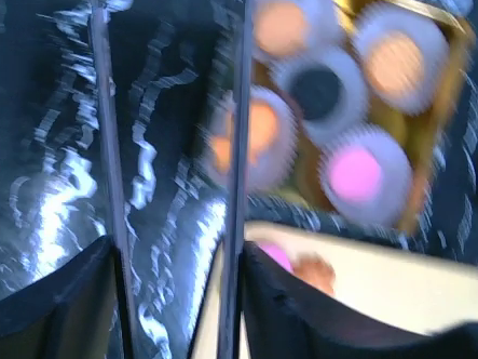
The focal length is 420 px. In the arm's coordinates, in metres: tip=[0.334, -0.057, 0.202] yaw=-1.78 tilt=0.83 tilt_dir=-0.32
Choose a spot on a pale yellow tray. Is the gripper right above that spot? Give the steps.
Pale yellow tray: at (423, 295)
Going straight down, the gripper lands at: (153, 209)
Gap right in the picture ≈ 0.241 m
Gap up in the picture ≈ -0.076 m
Picture right, in the arm's axes = (cos(yaw), sin(yaw)) = (cos(-1.78), sin(-1.78)) = (-0.208, -0.978)
Picture up, in the arm's axes = (-sin(yaw), cos(yaw)) = (0.978, -0.208)
Move = gap right × picture right + gap up × picture up = 0.241 × (-0.208, -0.978) + (-0.076) × (0.978, -0.208) = (-0.124, -0.220) m
Goal = tip + move = (0.334, -0.057) + (-0.124, -0.220) = (0.210, -0.277) m
Distance to move = √((-0.124)² + (-0.220)²) = 0.253 m
Lined up (within 0.02 m)? 0.253 ≥ 0.02, so no
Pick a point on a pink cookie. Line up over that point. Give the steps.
Pink cookie: at (353, 167)
Going straight down, the gripper lands at: (153, 209)
Gap right in the picture ≈ 0.159 m
Gap up in the picture ≈ 0.037 m
Picture right, in the arm's axes = (cos(yaw), sin(yaw)) = (cos(-1.78), sin(-1.78)) = (-0.208, -0.978)
Picture up, in the arm's axes = (-sin(yaw), cos(yaw)) = (0.978, -0.208)
Move = gap right × picture right + gap up × picture up = 0.159 × (-0.208, -0.978) + 0.037 × (0.978, -0.208) = (0.003, -0.163) m
Goal = tip + move = (0.334, -0.057) + (0.003, -0.163) = (0.337, -0.220) m
Distance to move = √(0.003² + (-0.163)²) = 0.163 m
Already lined up (within 0.02 m)? 0.163 ≥ 0.02, so no
